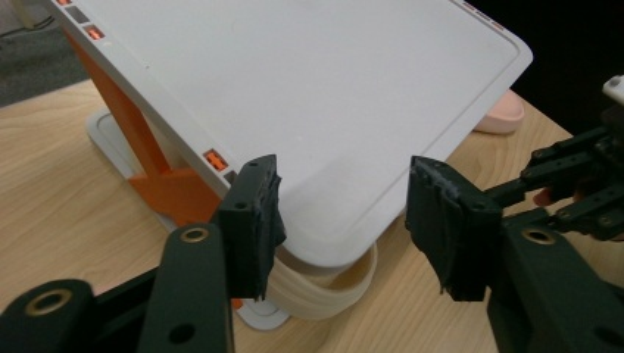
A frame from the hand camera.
**Question:** Out of the spot at pixel 89,134 and the spot at pixel 306,189, which is closer in?
**Answer:** the spot at pixel 306,189

**Question:** Please report the distance between the lens and the spot at pixel 373,224. Roughly is fine.
**Answer:** roughly 12 centimeters

**Question:** depth check: the spot at pixel 443,190 beyond the spot at pixel 105,106?
**Answer:** no

